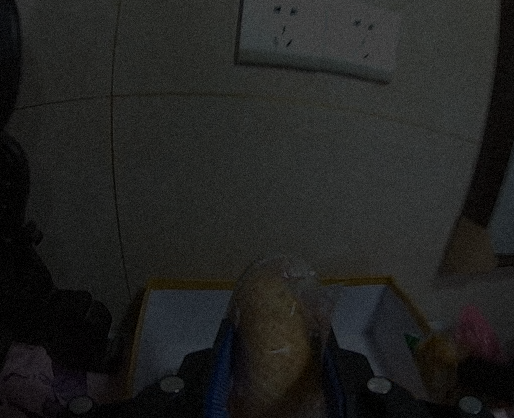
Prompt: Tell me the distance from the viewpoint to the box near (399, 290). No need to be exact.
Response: 360 mm

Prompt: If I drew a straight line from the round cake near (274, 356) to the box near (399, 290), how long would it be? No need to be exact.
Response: 318 mm

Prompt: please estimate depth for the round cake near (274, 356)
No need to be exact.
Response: 102 mm

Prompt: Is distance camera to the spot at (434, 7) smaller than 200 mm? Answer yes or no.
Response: No

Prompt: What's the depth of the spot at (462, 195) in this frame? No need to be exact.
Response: 385 mm

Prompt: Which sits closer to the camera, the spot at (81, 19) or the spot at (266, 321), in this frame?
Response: The spot at (266, 321)

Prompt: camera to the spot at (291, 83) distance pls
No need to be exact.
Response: 307 mm

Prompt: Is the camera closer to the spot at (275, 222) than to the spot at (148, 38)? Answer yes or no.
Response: No

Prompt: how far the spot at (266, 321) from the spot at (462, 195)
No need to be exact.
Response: 410 mm

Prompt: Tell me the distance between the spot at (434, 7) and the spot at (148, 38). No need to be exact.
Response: 329 mm

